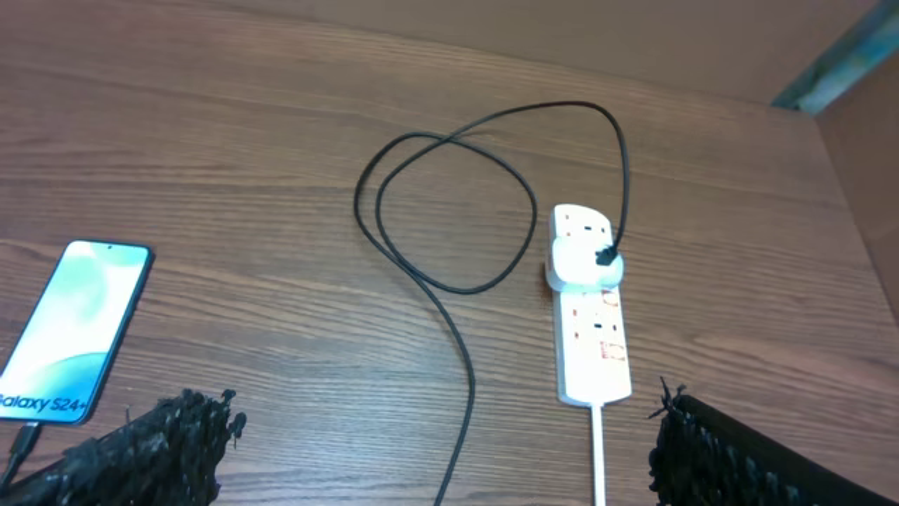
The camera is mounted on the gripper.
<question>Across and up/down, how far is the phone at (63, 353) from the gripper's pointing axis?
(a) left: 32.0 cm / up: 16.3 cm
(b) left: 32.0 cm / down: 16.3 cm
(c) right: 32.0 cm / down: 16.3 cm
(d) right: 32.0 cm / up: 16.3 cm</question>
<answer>(b) left: 32.0 cm / down: 16.3 cm</answer>
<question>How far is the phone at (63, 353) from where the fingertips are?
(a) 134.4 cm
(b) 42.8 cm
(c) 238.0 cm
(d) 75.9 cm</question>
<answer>(b) 42.8 cm</answer>
